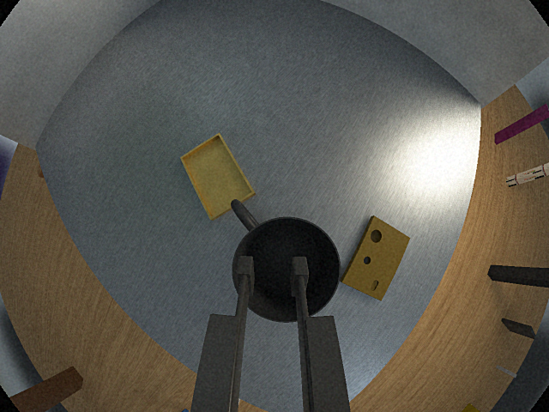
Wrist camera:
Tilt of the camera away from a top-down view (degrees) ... 8
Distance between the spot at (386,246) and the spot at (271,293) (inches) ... 6.3
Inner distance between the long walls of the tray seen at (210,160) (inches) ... 2.4
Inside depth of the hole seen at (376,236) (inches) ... 0.3
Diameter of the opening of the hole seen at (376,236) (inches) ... 0.7
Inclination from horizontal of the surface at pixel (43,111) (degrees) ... 90
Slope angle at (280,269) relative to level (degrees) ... 0
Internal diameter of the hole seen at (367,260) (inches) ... 0.4
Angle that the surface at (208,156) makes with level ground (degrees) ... 0
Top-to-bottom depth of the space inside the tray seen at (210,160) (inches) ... 0.3
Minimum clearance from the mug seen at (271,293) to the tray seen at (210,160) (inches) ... 0.7
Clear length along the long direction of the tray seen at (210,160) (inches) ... 3.8
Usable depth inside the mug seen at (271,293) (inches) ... 3.0
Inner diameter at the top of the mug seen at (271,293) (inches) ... 3.6
